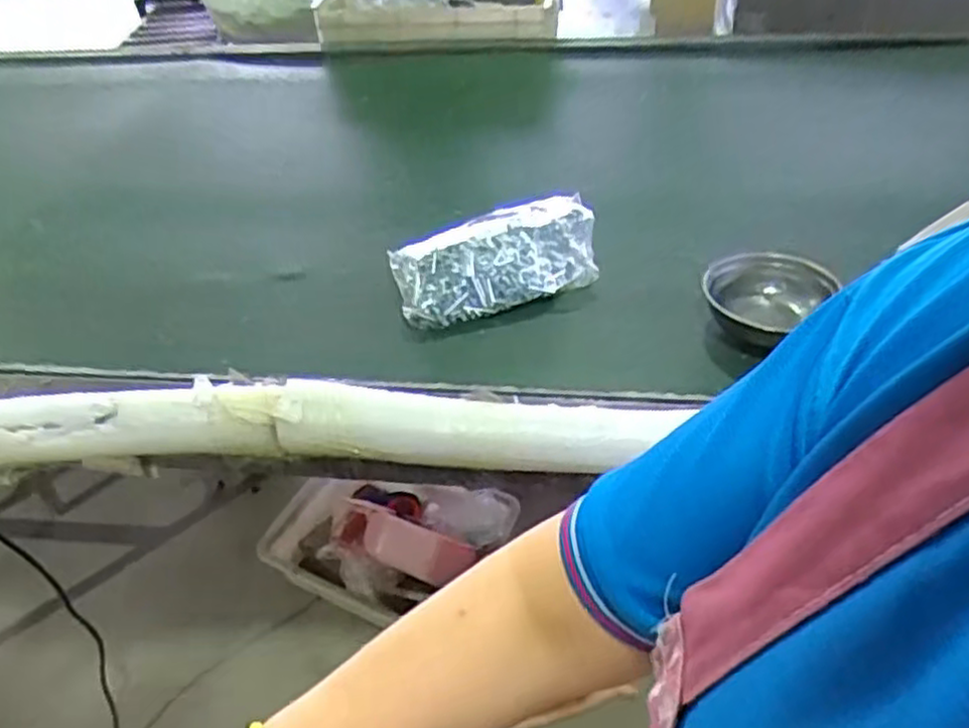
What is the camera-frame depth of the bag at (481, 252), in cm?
98.5
